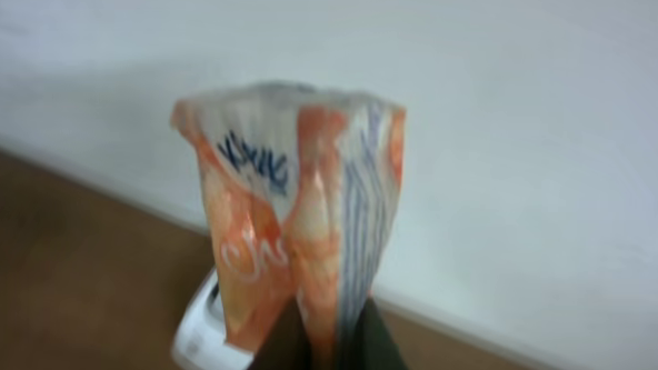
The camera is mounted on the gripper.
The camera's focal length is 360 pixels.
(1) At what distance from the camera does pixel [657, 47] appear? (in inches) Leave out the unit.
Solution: 7.7
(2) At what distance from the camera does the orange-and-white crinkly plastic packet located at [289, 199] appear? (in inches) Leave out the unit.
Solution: 3.2
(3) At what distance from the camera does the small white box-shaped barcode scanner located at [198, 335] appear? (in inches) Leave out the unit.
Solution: 11.6
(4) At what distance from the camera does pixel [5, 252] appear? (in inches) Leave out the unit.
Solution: 13.1
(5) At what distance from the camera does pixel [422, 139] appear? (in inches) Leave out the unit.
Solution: 10.6
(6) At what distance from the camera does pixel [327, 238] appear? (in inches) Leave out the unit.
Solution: 3.0
